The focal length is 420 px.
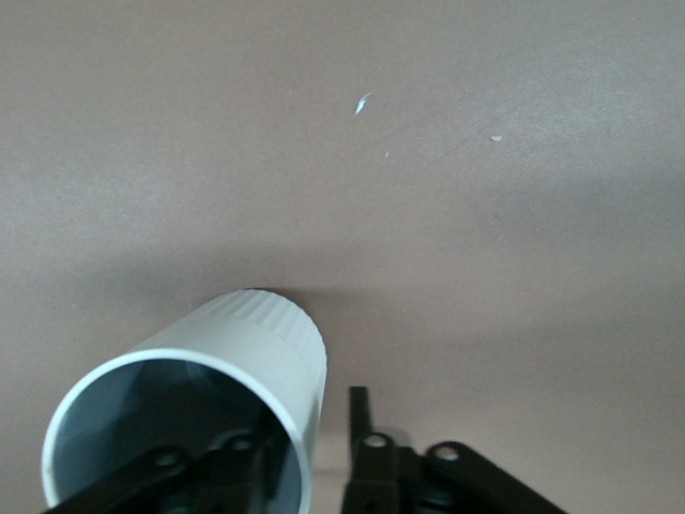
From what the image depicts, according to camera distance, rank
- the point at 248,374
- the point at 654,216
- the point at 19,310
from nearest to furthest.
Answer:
the point at 248,374
the point at 654,216
the point at 19,310

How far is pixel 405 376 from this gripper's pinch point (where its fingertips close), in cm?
5.9

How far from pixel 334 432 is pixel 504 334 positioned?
0.10 meters

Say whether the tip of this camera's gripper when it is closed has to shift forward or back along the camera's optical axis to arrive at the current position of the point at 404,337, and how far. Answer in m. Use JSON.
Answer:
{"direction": "forward", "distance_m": 0.040}

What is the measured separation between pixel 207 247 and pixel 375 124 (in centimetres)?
10.0

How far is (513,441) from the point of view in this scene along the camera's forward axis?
208 millimetres

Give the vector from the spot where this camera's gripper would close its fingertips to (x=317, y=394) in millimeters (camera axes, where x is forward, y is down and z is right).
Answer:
(-5, -7, 0)

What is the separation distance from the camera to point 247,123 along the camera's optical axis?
193mm

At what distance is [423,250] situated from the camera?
197mm

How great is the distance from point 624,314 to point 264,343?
0.17 meters

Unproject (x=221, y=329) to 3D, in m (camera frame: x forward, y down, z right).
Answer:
(0.145, 0.025, -0.044)

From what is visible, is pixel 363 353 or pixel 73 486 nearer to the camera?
pixel 73 486

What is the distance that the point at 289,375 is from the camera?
0.460 feet

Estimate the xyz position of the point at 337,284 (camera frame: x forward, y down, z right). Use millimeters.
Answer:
(202, 12, -4)

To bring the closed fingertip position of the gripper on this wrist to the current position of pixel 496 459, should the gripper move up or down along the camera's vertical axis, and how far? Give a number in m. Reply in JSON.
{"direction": "down", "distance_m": 0.043}

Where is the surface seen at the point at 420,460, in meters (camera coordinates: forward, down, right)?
(0.114, 0.056, 0.021)

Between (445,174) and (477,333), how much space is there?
0.08 metres

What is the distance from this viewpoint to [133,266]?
0.670 feet

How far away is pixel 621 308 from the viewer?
0.20 metres

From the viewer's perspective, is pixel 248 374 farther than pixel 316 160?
No

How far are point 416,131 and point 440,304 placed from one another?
0.271 feet

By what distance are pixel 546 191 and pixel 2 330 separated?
0.28 meters

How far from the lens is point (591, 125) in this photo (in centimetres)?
18.6

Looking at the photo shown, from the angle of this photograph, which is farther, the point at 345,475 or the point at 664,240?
the point at 345,475

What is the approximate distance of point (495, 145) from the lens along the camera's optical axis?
0.19 m

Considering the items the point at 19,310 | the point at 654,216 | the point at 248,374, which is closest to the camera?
the point at 248,374

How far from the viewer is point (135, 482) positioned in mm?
100
